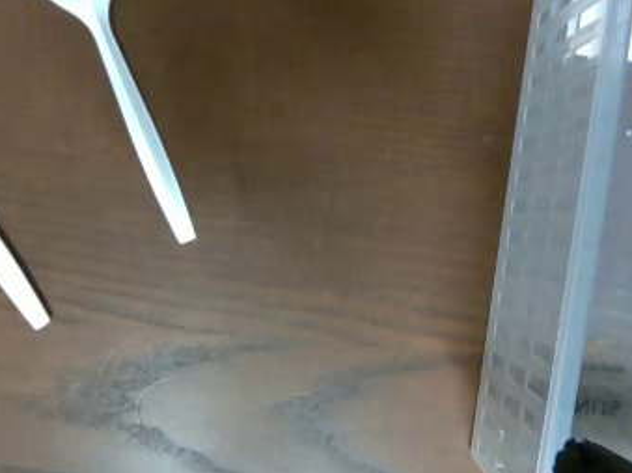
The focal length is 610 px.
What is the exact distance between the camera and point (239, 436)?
27.3cm

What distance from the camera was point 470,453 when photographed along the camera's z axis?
286 millimetres

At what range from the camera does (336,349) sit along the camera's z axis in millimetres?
277

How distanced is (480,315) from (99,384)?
0.177m

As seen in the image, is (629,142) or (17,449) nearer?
(17,449)

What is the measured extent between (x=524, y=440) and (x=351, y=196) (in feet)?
0.399

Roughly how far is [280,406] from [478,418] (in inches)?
3.57

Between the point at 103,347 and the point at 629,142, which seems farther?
the point at 629,142

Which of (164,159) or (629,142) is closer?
(164,159)

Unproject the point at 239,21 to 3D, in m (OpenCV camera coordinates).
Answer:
(-0.034, -0.094, 0.268)

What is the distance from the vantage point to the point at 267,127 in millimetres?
271

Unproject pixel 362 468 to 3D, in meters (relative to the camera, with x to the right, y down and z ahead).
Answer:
(0.021, 0.108, 0.280)

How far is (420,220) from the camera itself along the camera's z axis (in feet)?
0.919

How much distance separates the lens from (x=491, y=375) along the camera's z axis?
0.271 m

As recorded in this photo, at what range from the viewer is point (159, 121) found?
0.265 metres

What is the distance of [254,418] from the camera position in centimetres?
27.4

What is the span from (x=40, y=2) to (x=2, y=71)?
3.4cm

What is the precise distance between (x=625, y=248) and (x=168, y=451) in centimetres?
22.9

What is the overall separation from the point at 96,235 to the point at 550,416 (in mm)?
194

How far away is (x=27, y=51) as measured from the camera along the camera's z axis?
25.7 cm

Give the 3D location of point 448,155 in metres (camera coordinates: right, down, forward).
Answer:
(0.059, -0.036, 0.281)
